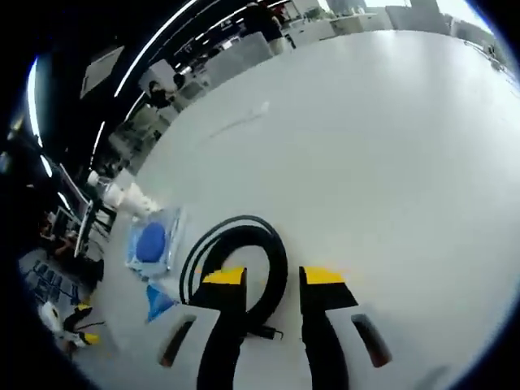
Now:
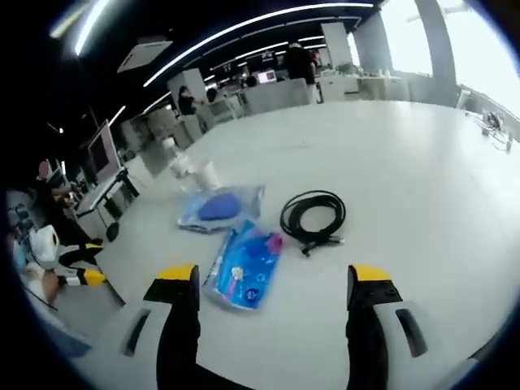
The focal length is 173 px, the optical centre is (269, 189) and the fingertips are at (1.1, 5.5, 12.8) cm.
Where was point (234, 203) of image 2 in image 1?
[161, 236]
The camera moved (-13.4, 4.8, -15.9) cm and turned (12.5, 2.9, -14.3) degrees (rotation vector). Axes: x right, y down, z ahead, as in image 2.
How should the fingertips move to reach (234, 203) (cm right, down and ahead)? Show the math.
In image 1: (161, 236)
Lens distortion: too large to triangulate
Depth ≈ 36.3 cm
Right of the camera ≈ -7.6 cm
Down from the camera ≈ 2.9 cm
Offset = (right, down, depth) − fingertips = (-7.6, 2.9, 36.3) − (1.1, 5.5, 12.8) = (-8.7, -2.6, 23.5) cm
Between the fingers? no
